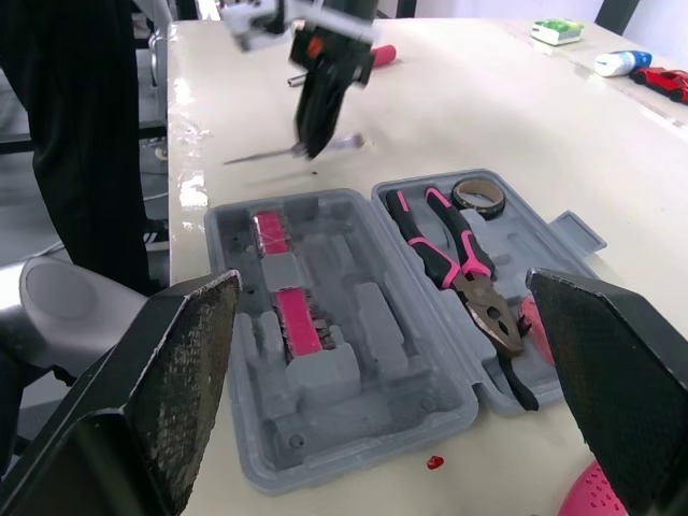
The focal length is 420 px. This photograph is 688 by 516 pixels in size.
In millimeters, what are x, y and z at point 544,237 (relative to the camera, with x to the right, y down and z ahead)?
(156, -17, 320)

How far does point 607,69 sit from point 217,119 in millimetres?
584

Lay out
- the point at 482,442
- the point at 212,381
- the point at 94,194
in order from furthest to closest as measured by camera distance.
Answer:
the point at 94,194 → the point at 482,442 → the point at 212,381

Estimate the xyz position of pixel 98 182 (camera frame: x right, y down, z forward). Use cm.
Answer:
(-47.4, -14.8, 79.9)

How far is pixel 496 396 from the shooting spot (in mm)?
215

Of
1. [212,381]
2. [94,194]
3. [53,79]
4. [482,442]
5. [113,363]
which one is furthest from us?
[94,194]

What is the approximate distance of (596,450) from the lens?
0.07 m

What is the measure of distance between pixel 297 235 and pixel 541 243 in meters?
0.18

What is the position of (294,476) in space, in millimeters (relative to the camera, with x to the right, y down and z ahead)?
(-22, 95, 180)

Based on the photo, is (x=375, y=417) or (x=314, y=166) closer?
(x=375, y=417)

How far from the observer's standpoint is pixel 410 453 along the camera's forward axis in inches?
8.12

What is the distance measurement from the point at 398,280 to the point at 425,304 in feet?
0.08

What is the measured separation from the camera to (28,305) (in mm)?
311

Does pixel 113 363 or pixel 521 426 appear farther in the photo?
pixel 521 426

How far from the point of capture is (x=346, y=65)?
303 millimetres

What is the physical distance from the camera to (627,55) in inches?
24.12

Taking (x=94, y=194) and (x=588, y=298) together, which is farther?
(x=94, y=194)

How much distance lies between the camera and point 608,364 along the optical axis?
7.0 centimetres

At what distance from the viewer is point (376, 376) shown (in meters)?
0.23

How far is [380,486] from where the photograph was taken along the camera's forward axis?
0.20 m

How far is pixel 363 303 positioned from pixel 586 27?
0.90 meters

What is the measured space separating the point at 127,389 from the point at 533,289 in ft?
0.29

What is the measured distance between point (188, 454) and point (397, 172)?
348mm
